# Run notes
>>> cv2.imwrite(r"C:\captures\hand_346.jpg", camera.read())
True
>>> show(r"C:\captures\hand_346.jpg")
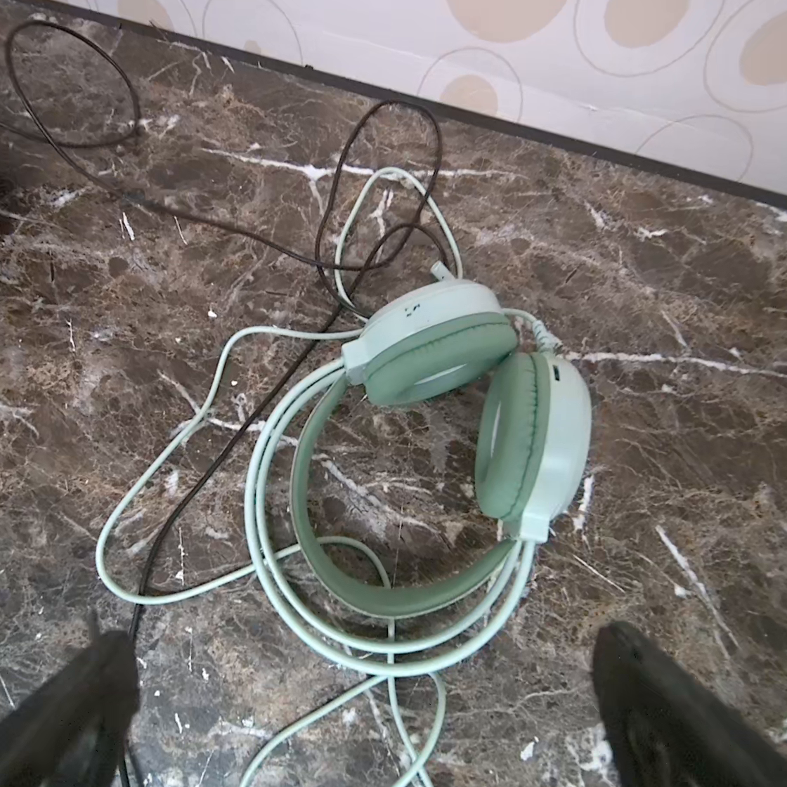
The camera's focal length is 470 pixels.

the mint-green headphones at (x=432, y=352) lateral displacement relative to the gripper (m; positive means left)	-0.04
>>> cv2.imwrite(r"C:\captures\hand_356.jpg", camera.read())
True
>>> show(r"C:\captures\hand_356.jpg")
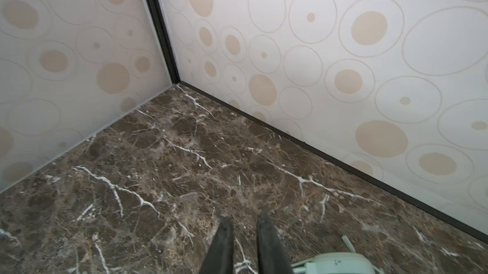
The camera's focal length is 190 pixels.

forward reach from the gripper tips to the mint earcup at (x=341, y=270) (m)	0.09
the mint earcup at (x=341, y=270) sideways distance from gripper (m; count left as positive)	-0.15
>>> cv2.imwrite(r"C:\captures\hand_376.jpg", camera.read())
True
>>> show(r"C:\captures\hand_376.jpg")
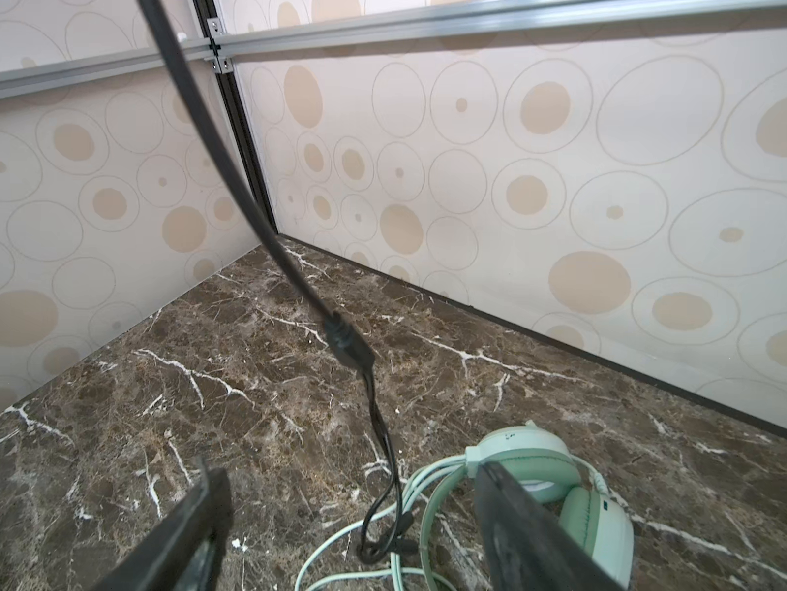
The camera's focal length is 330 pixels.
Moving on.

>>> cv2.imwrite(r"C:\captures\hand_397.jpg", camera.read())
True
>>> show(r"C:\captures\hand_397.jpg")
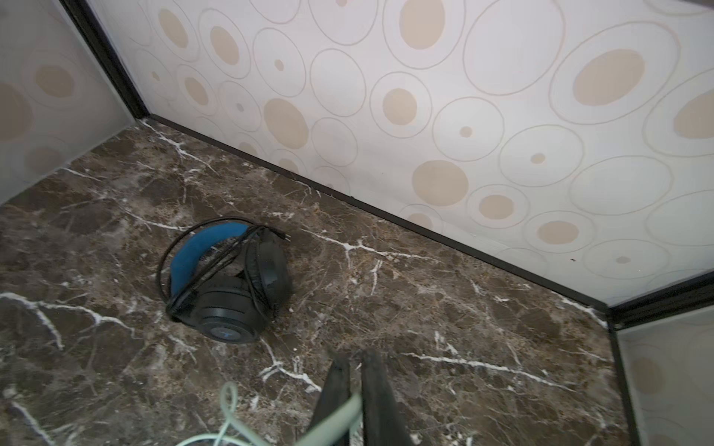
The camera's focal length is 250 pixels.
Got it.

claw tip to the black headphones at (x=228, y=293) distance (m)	0.28
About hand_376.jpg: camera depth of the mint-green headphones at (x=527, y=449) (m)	0.33
